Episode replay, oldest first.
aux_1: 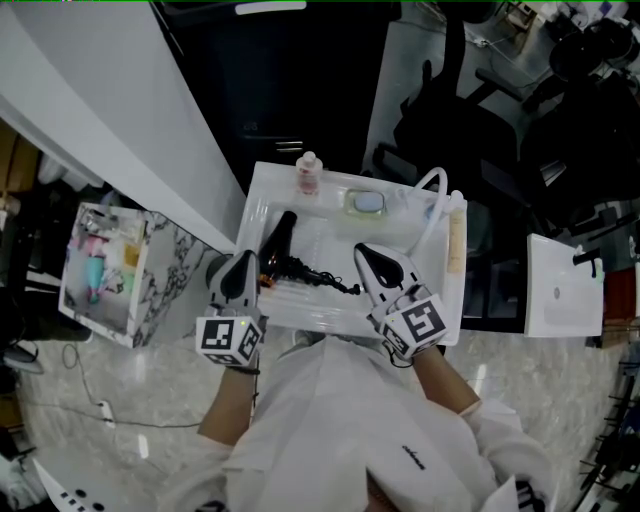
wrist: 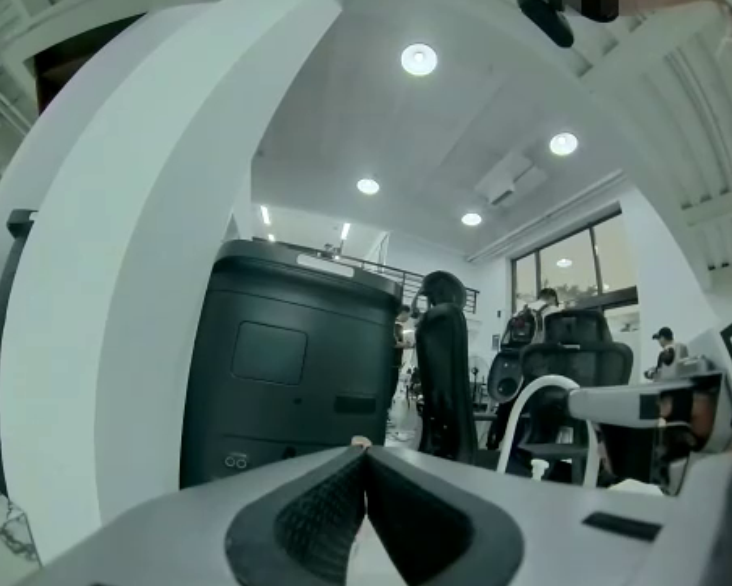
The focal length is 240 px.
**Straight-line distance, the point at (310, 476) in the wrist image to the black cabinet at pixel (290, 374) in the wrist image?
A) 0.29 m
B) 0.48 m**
B

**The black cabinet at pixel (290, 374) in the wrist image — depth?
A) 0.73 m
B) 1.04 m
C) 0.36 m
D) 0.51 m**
D

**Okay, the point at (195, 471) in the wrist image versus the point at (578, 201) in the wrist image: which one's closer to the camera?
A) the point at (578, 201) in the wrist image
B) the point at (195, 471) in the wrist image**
B

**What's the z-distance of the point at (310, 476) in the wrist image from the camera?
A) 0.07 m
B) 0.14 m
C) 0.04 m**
A

